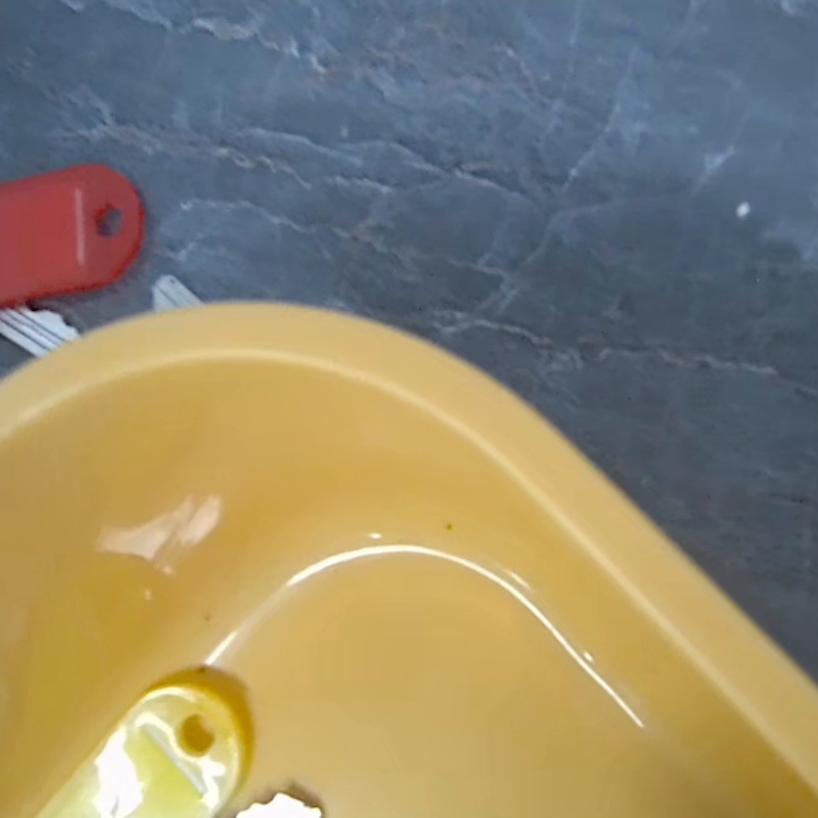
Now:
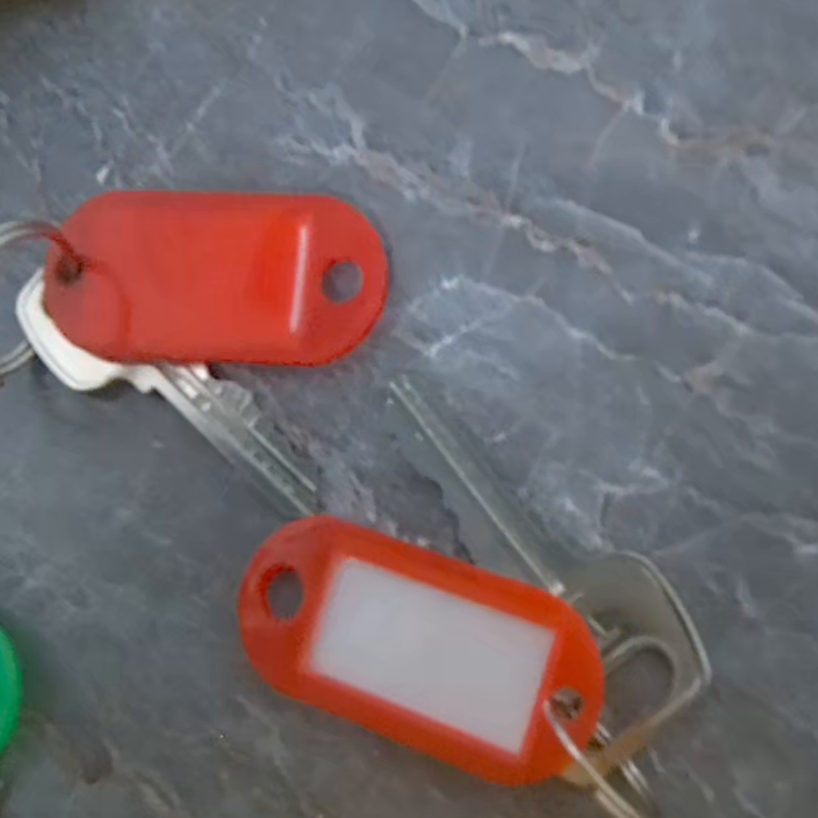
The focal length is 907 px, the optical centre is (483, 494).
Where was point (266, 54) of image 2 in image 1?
[35, 73]
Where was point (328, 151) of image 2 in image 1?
[88, 132]
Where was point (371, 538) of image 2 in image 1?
hidden
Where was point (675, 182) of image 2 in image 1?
[327, 98]
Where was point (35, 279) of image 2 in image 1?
out of view
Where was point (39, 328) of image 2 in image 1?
out of view
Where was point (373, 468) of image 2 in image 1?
hidden
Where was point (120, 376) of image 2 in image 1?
out of view
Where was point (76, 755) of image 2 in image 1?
out of view
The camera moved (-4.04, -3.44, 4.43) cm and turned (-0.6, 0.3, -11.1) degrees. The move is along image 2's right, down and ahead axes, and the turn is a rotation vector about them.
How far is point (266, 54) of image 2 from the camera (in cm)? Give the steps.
Same point in image 1: (35, 73)
Lens distortion: small, but non-square pixels can throw off triangulation
Depth ≈ 13.0 cm
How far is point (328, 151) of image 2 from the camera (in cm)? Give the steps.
Same point in image 1: (88, 132)
Lens distortion: small, but non-square pixels can throw off triangulation
Depth ≈ 12.6 cm
